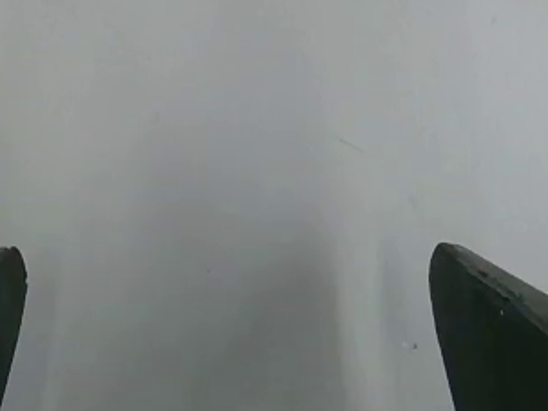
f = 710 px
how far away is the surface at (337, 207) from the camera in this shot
Close to 0.201 m.
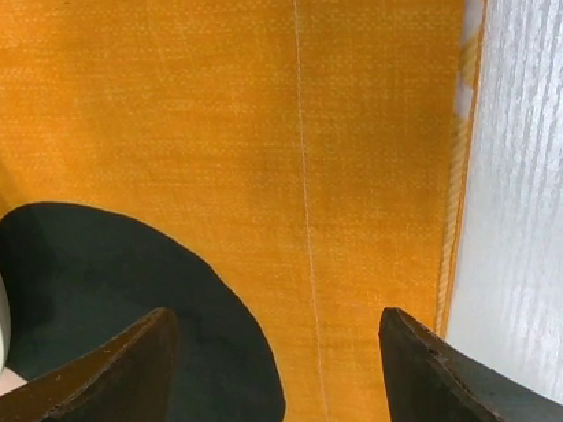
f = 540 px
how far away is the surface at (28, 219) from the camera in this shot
Close to 0.219 m.
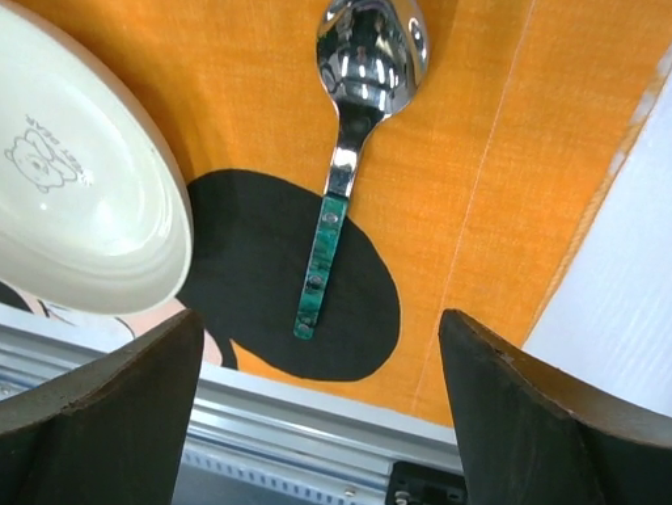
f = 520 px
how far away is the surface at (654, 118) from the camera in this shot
Close to 0.184 m.
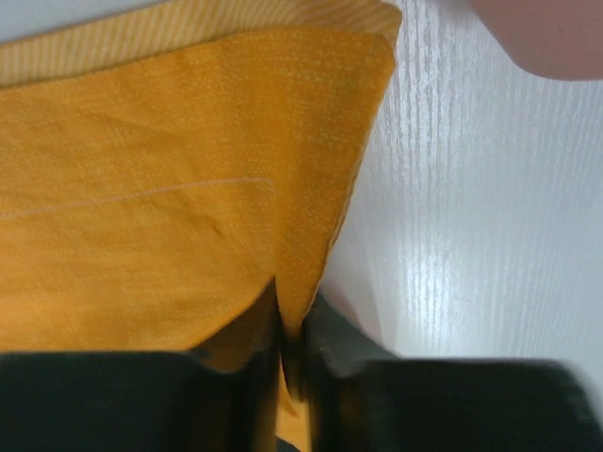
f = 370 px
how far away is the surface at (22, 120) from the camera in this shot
Close to 0.121 m.
